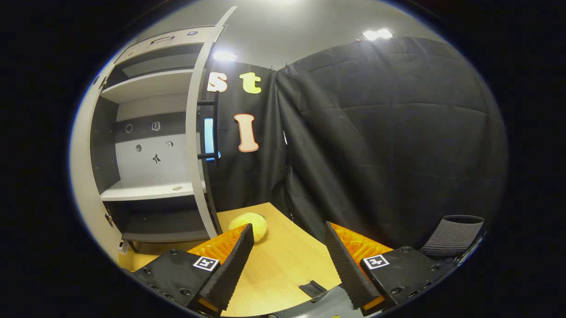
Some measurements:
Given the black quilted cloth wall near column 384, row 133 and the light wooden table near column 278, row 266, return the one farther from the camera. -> black quilted cloth wall
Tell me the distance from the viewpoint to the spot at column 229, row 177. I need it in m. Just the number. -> 0.957
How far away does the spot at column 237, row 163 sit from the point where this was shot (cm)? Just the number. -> 99.3
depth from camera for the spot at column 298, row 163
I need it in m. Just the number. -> 1.111
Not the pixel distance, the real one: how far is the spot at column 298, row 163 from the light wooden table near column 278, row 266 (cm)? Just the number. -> 81.8
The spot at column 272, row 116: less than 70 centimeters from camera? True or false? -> false
